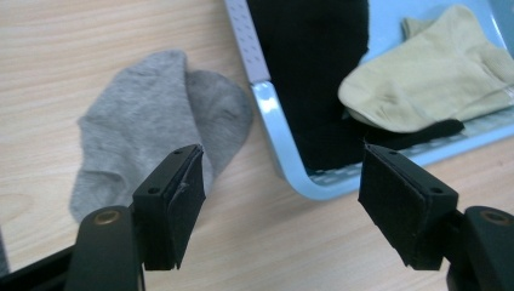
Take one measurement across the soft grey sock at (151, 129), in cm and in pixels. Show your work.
Real size: about 12.2 cm
Endpoints: (82, 145), (250, 108)
Apparent size = sqrt((250 - 82)^2 + (145 - 108)^2) = 172 px
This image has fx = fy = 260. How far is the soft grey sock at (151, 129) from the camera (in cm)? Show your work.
Distance = focal length * real size / apparent size = 260 * 12.2 / 172 = 18.4 cm
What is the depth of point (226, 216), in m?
0.200
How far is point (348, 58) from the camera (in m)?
0.224
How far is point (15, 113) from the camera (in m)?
0.186
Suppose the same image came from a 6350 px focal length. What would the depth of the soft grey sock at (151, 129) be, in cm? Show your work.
Distance = focal length * real size / apparent size = 6350 * 12.2 / 172 = 450.4 cm
